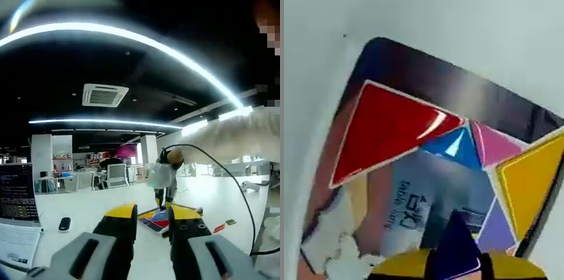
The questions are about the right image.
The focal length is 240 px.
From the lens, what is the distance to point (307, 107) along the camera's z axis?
14.5 centimetres

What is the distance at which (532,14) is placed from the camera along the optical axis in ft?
0.493

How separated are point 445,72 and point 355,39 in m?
0.056

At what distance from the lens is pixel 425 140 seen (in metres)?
0.135

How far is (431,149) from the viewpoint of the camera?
136 mm

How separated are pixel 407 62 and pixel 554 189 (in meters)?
0.127

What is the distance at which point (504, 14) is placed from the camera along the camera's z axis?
149mm

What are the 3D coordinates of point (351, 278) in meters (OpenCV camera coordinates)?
(-0.051, 0.091, 0.137)

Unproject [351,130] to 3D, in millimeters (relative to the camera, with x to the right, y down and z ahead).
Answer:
(-40, -5, 130)

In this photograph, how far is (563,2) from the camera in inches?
5.95

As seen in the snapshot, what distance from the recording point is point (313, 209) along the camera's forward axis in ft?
0.427

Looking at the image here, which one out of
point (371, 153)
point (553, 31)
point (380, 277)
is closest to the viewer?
point (380, 277)

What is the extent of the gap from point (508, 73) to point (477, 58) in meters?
0.024

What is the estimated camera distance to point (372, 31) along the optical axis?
0.143 metres

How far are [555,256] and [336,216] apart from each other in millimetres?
187

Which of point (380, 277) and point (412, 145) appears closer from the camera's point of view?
point (380, 277)

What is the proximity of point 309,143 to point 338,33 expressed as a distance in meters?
0.073

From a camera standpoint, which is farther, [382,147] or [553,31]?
[553,31]

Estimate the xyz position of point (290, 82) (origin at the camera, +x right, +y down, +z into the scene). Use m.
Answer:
(-0.091, -0.038, 0.142)

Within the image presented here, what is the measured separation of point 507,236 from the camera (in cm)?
14.6

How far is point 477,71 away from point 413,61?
0.045 m

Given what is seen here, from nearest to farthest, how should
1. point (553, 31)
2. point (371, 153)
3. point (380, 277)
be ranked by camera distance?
point (380, 277) → point (371, 153) → point (553, 31)

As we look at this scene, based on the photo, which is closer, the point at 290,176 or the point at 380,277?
the point at 380,277
